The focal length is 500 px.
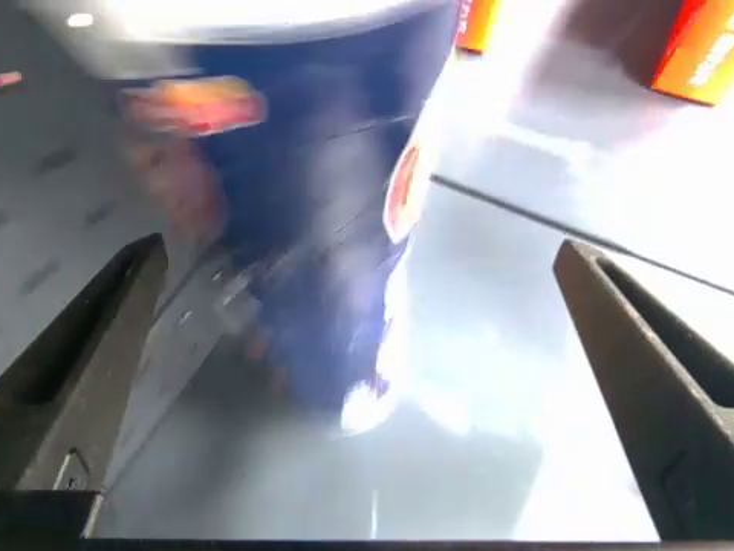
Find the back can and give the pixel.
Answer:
[289,230]

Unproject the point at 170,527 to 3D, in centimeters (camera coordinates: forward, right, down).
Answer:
(20.1, -8.3, 10.6)

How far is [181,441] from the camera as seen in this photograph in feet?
0.721

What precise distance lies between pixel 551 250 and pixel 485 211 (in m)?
0.041

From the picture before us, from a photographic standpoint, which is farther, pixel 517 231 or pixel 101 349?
pixel 517 231

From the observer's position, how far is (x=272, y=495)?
0.211 meters

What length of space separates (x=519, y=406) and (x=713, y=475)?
0.521 ft

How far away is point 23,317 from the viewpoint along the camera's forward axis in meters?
0.132

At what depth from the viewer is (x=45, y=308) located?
0.138 meters

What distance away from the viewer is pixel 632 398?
0.330 ft

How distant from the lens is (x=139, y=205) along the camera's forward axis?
15.7 centimetres

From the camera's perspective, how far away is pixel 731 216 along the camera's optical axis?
29.7 centimetres

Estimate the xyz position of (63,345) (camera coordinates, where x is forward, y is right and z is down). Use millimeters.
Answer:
(83, -54, 12)

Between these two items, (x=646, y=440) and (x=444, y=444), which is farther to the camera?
(x=444, y=444)

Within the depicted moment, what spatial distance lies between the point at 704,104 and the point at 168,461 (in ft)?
1.258

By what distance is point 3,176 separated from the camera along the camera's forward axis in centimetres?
11.2

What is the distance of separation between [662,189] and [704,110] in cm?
7.9

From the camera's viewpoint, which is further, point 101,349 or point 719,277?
point 719,277
